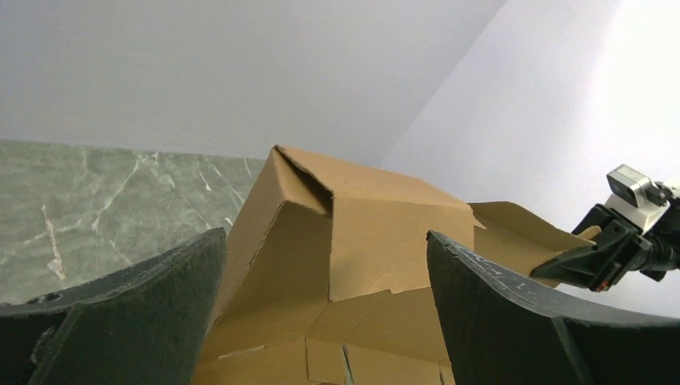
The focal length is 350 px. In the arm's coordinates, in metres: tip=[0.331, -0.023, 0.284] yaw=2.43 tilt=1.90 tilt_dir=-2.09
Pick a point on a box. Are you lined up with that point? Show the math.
Box: pixel (324, 320)
Where the gripper would land if lowered vertically: below the image
Error right in the image ≈ 0.119 m
Error up in the image ≈ 0.176 m
Image right, in the arm's axes = (cos(yaw), sin(yaw)) = (cos(2.43), sin(2.43)) = (-0.757, 0.653)
Image up, in the arm's axes = (-sin(yaw), cos(yaw)) = (-0.653, -0.757)
Move = error right · image right + error up · image up = 0.119 · (-0.757, 0.653) + 0.176 · (-0.653, -0.757) = (-0.205, -0.056) m
Goal = tip + move = (0.331, -0.023) + (-0.205, -0.056) = (0.126, -0.079) m
Distance to move = √((-0.205)² + (-0.056)²) = 0.213 m
Lined up (within 0.02 m)? 0.213 ≥ 0.02, so no
